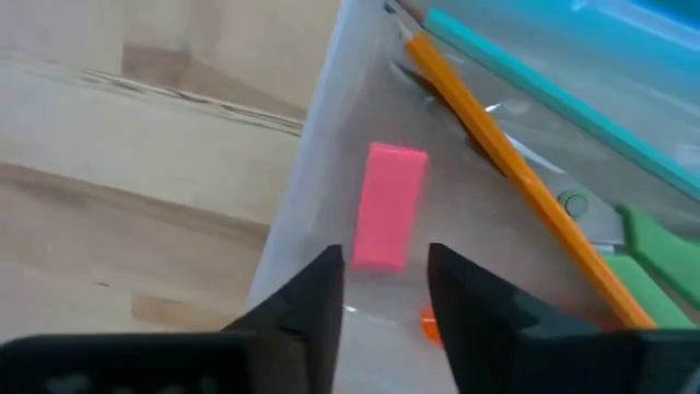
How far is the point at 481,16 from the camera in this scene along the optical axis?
0.12 meters

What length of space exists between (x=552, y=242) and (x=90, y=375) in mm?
146

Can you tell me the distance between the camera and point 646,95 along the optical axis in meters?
0.12

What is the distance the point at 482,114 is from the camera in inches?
4.61

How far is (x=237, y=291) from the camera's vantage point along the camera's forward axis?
14.8 cm

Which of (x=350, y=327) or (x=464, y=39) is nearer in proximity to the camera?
(x=464, y=39)

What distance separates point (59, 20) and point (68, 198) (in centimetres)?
6.7

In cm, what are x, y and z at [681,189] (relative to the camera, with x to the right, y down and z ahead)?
(11.5, -0.3, 12.5)

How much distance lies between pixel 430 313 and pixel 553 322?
0.09 m

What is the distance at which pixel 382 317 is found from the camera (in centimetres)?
14.9

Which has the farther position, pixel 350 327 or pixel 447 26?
pixel 350 327

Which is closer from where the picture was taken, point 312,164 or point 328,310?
point 328,310

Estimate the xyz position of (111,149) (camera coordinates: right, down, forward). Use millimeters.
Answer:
(-95, -19, 136)

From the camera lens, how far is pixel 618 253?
5.12 inches

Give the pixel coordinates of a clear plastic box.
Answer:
(328, 142)

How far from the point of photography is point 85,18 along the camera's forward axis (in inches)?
4.92

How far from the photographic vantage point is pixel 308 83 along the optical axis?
0.13 m

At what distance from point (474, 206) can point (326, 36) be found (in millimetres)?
82
